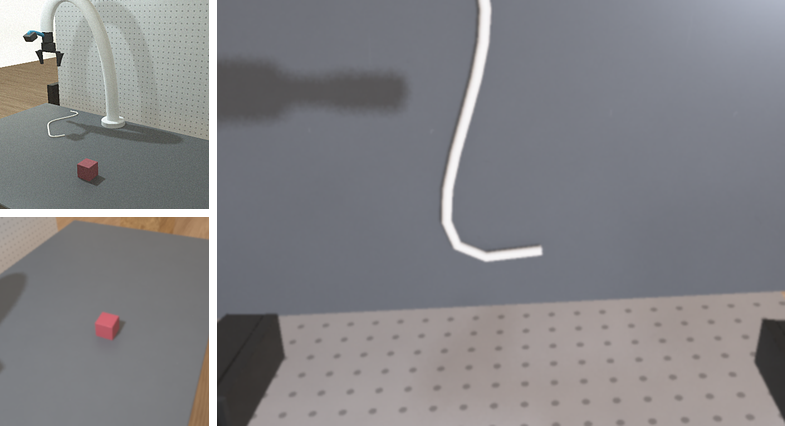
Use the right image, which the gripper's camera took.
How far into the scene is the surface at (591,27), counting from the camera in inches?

The surface at (591,27) sits about 12.3 inches away.

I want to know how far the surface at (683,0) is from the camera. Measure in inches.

About 12.0 inches from the camera.

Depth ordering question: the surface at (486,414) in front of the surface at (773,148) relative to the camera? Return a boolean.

false

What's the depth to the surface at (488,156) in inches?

About 13.5 inches.

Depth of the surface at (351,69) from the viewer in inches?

Estimated at 12.9 inches.

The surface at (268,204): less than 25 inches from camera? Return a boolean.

true

